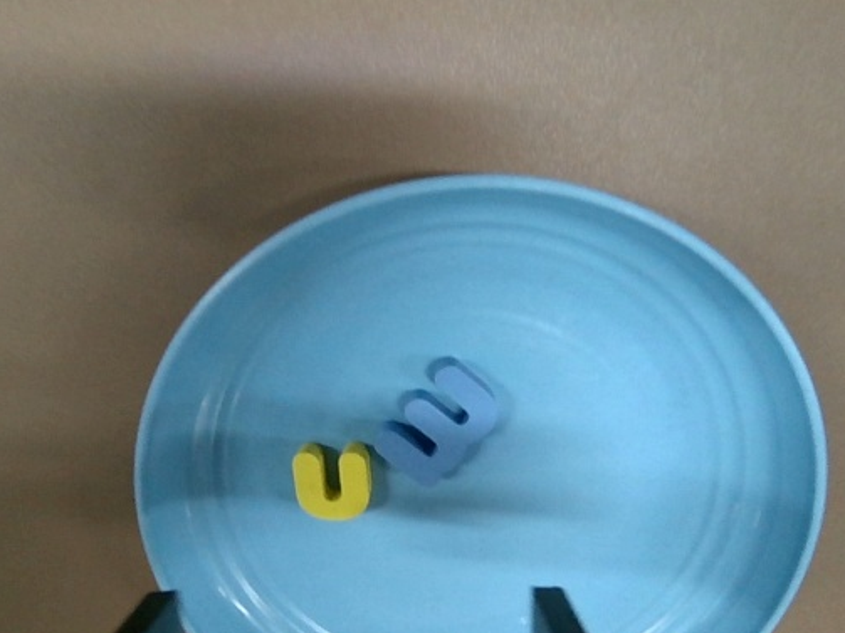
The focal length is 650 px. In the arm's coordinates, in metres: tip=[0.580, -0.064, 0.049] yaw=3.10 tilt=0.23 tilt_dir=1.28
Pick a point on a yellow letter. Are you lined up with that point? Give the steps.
Yellow letter: pixel (333, 506)
Where the gripper would land: (372, 504)
Gap right in the image ≈ -0.011 m
Gap up in the image ≈ 0.004 m
Image right, in the arm's axes = (cos(yaw), sin(yaw)) = (cos(3.10), sin(3.10)) = (-0.999, 0.042)
Image up, in the arm's axes = (-sin(yaw), cos(yaw)) = (-0.042, -0.999)
Move = gap right × image right + gap up × image up = -0.011 × (-0.999, 0.042) + 0.004 × (-0.042, -0.999) = (0.011, -0.004) m
Goal = tip + move = (0.580, -0.064) + (0.011, -0.004) = (0.591, -0.068) m
Length of the move = √(0.011² + (-0.004)²) = 0.012 m
Lined up (within 0.02 m)? 0.012 < 0.02, so yes
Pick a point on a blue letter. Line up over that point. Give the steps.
Blue letter: pixel (440, 418)
Where the gripper would land: (372, 504)
Gap right in the image ≈ 0.022 m
Gap up in the image ≈ 0.031 m
Image right, in the arm's axes = (cos(yaw), sin(yaw)) = (cos(3.10), sin(3.10)) = (-0.999, 0.042)
Image up, in the arm's axes = (-sin(yaw), cos(yaw)) = (-0.042, -0.999)
Move = gap right × image right + gap up × image up = 0.022 × (-0.999, 0.042) + 0.031 × (-0.042, -0.999) = (-0.023, -0.030) m
Goal = tip + move = (0.580, -0.064) + (-0.023, -0.030) = (0.557, -0.094) m
Length of the move = √((-0.023)² + (-0.030)²) = 0.038 m
Lined up before moving (within 0.02 m)? 0.038 ≥ 0.02, so no
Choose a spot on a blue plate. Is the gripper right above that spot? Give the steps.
Blue plate: pixel (666, 381)
Where the gripper would land: (372, 504)
Gap right in the image ≈ 0.086 m
Gap up in the image ≈ 0.043 m
Image right, in the arm's axes = (cos(yaw), sin(yaw)) = (cos(3.10), sin(3.10)) = (-0.999, 0.042)
Image up, in the arm's axes = (-sin(yaw), cos(yaw)) = (-0.042, -0.999)
Move = gap right × image right + gap up × image up = 0.086 × (-0.999, 0.042) + 0.043 × (-0.042, -0.999) = (-0.088, -0.039) m
Goal = tip + move = (0.580, -0.064) + (-0.088, -0.039) = (0.492, -0.103) m
Length of the move = √((-0.088)² + (-0.039)²) = 0.096 m
Lined up (within 0.02 m)? 0.096 ≥ 0.02, so no
